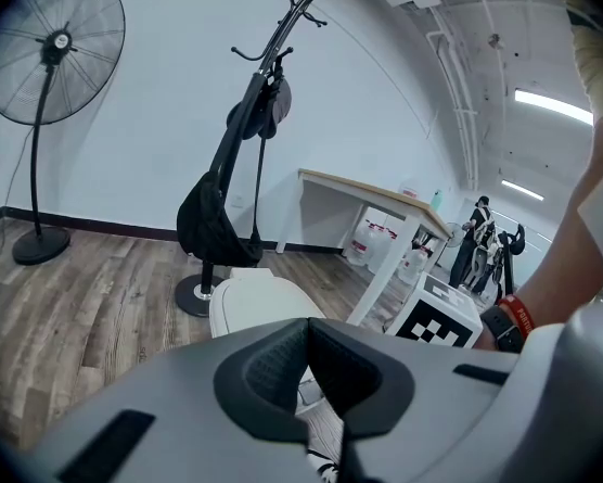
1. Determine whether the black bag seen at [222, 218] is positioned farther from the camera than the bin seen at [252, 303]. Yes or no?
Yes.
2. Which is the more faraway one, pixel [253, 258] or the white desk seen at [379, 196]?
The white desk seen at [379, 196].
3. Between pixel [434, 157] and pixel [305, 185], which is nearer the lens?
Pixel [305, 185].
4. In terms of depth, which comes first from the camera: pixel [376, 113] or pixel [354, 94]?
Pixel [354, 94].
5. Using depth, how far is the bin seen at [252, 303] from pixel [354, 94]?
1.84 m.
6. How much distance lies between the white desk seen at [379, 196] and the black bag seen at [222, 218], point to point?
0.67 m.
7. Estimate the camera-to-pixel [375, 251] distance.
1.95 m.
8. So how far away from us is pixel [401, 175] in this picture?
2.08 m.
